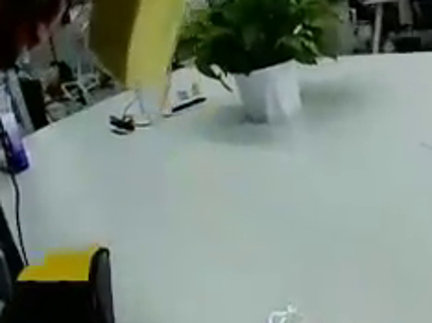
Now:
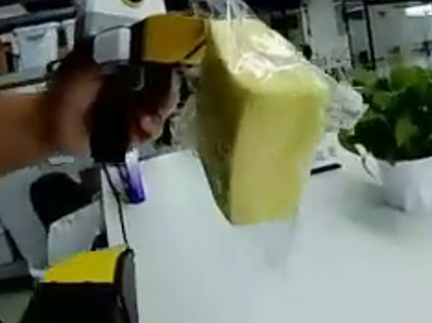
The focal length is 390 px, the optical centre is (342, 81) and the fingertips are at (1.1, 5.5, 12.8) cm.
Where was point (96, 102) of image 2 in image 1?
out of view
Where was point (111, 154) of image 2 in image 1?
[5, 62]
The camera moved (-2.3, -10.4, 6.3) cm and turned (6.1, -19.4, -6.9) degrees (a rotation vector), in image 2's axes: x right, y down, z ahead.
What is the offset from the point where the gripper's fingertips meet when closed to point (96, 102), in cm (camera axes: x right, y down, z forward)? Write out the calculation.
Same point in image 1: out of view, so can't triangulate
Estimated depth ~ 27.6 cm
Right of the camera ~ -20.3 cm
Down from the camera ~ 1.7 cm
From the fingertips = (right, down, depth) - fingertips = (-20.3, 1.7, 27.6) - (1.1, 5.5, 12.8) = (-21.4, -3.8, 14.8) cm
Between the fingers? no
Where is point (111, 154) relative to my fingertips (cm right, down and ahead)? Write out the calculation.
Same point in image 1: (5, 62)
Lens distortion: too large to triangulate
Estimated depth ~ 27.8 cm
Right of the camera ~ -19.1 cm
Down from the camera ~ 6.0 cm
From the fingertips = (right, down, depth) - fingertips = (-19.1, 6.0, 27.8) - (1.1, 5.5, 12.8) = (-20.2, 0.5, 15.0) cm
Between the fingers? no
